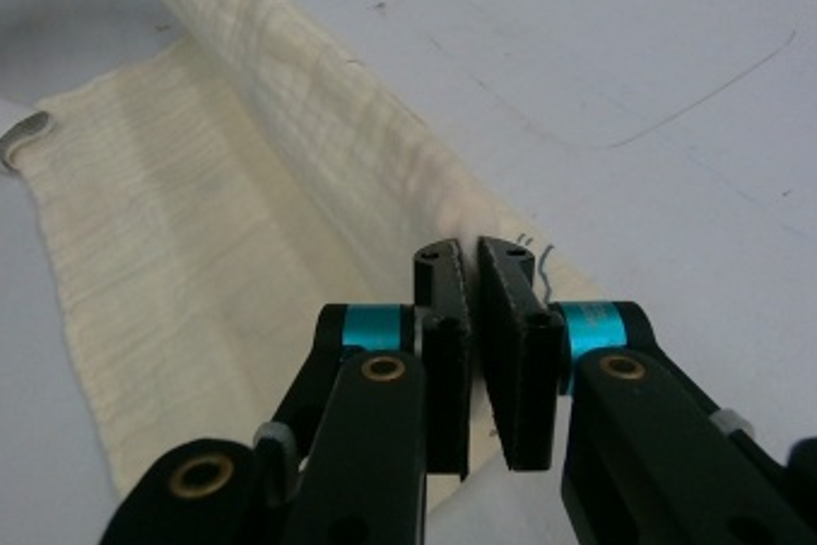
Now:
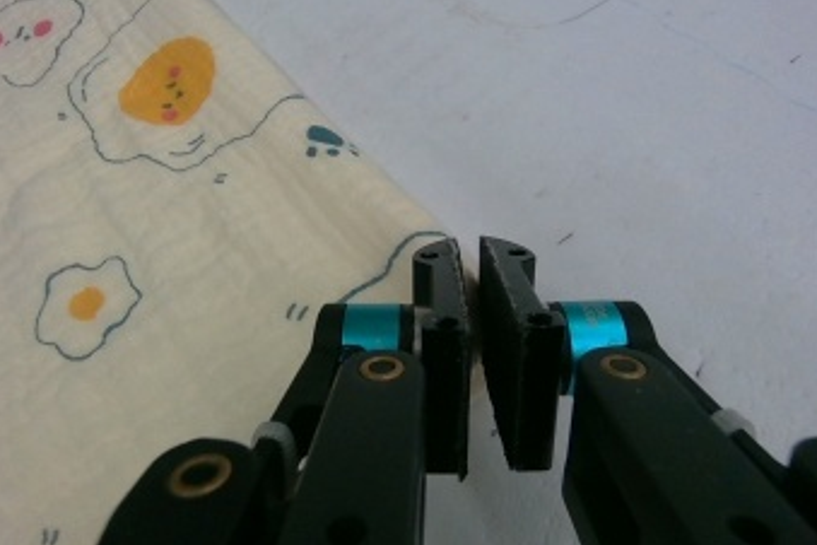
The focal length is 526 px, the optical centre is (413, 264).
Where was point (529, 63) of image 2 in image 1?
[584, 178]
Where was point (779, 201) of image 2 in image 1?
[769, 301]
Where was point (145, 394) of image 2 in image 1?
hidden
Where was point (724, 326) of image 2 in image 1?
[723, 390]
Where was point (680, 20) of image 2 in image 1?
[701, 154]
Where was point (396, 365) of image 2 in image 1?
on the gripper
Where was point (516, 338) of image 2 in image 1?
on the gripper
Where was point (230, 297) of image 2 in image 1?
hidden
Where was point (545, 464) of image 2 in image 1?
on the gripper
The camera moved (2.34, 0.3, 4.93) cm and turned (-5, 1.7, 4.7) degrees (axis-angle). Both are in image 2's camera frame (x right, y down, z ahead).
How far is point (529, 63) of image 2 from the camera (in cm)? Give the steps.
In image 1: (584, 178)
Lens distortion: small
With the camera's turn undone = (584, 178) rotated by (5, -1.7, -4.7) degrees = (560, 118)
Shift in y = 118 - 63 = 55 px
Pixels from centre = 118 - 264 = -146 px
Depth = (focal length · move down - pixels from centre · move ahead) / shift = (526 · 0.3 - (-146) · 4.93) / 55 = (157.8 - (-719.78)) / 55 = 877.58 / 55 = 16.0 cm
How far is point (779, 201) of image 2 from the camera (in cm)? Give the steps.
In image 1: (769, 301)
Lens distortion: small
With the camera's turn undone = (769, 301) rotated by (5, -1.7, -4.7) degrees = (747, 227)
Shift in x = 747 - 779 = -32 px
Pixels from centre = 747 - 413 = 334 px
Depth = (focal length · move right - pixels from centre · move ahead) / shift = (526 · 2.34 - 334 · 4.93) / (-32) = (1230.84 - 1646.62) / (-32) = -415.78 / (-32) = 13.0 cm
